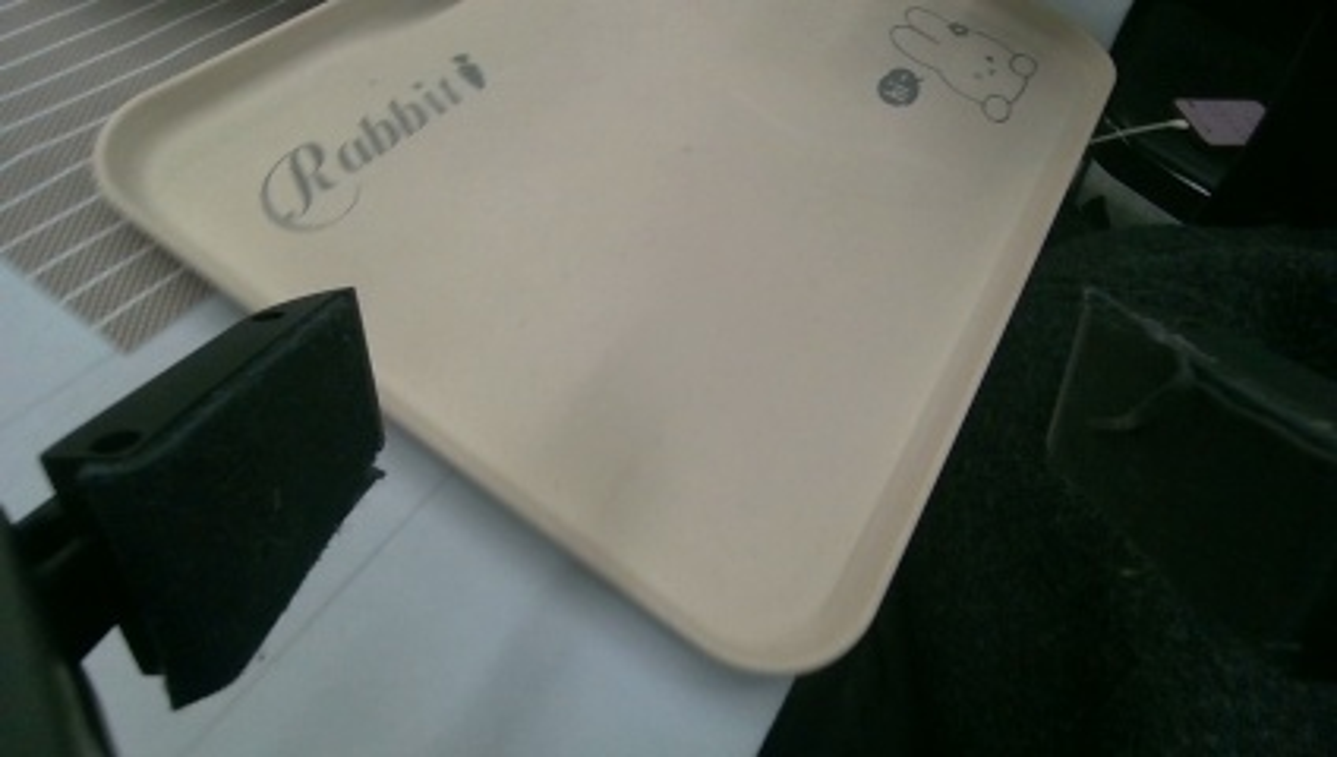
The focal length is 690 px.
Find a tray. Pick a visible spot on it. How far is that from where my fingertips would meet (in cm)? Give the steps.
Where the fingertips would meet: pixel (698, 349), depth ≈ 10.8 cm
Tray: pixel (676, 212), depth ≈ 24.9 cm
Ahead = object depth − fingertip depth = 24.9 − 10.8 = 14.1 cm
Right of the fingertips ≈ -0.2 cm
Down from the fingertips ≈ -5.6 cm
Distance = √(ahead² + right² + down²) = √(14.1² + (-0.2)² + (-5.6)²) = 15.2 cm
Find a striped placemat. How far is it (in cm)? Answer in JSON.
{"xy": [89, 52], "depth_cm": 23.1}
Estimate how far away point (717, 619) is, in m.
0.18
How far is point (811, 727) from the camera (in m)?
0.20
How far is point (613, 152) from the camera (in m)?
0.26
